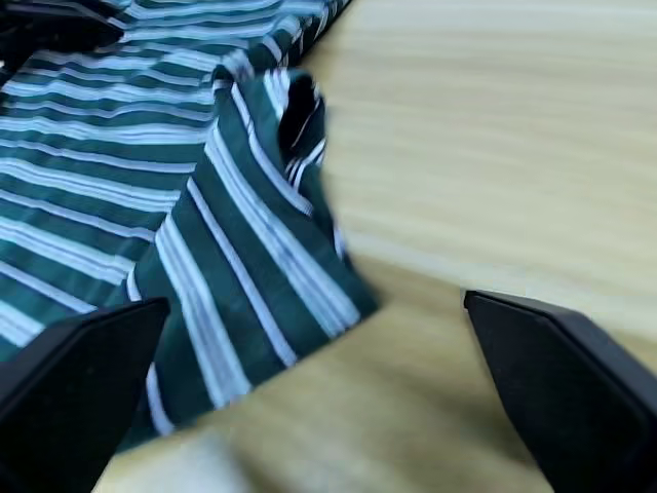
Q: State how much farther from the camera the surface at (351,397) is than the surface at (84,471). Report lengths in cm. No need to be exact. Just the number.
A: 4
Q: Looking at this photo, what's the depth of the surface at (41,288) (cm)? No need to be exact. Just the number.
A: 15
Q: In the actual world, the surface at (433,469) is how far from the surface at (84,471) (cm)? No need to be exact. Just the number.
A: 9
Q: The surface at (180,255) — depth (cm)? No need to be exact. Just the number.
A: 13
Q: What is the distance between the camera and the surface at (433,469) (cm)? No need to be exact. Just the number.
A: 9
Q: how far away is the surface at (293,171) from the camera in this shot
Report lengths in cm. No need to be exact. Just the number.
A: 14
Q: Judging from the image, how far is the surface at (351,397) from the surface at (293,171) (cm)? No need to be exact. Just the number.
A: 10
Q: How far back from the lens is the surface at (300,376) (cm)? No need to be exact. Just the number.
A: 11
